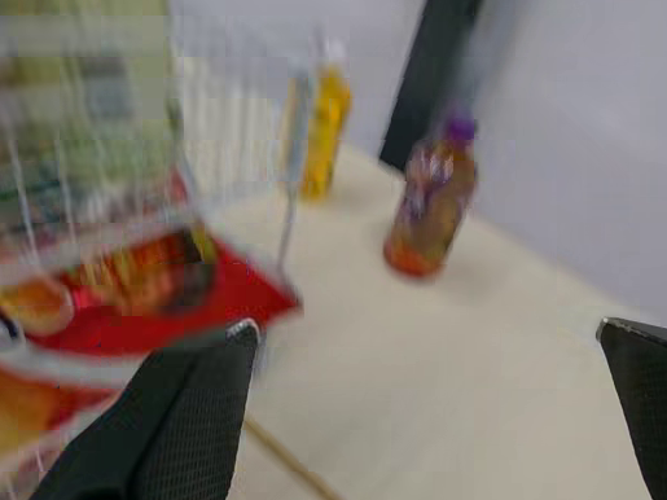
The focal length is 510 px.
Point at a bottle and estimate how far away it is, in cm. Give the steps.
Pixel: (440, 171)
Endpoints: (405, 183), (467, 207)
Size in the image = sqrt((467 - 405)**2 + (207 - 183)**2) = 66 px
True size ~ 5.7 cm
Depth = focal length * true size / size in the image = 510 * 5.7 / 66 = 44.0 cm
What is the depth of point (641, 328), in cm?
9.1
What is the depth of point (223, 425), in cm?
8.2
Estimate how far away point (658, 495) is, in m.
0.082
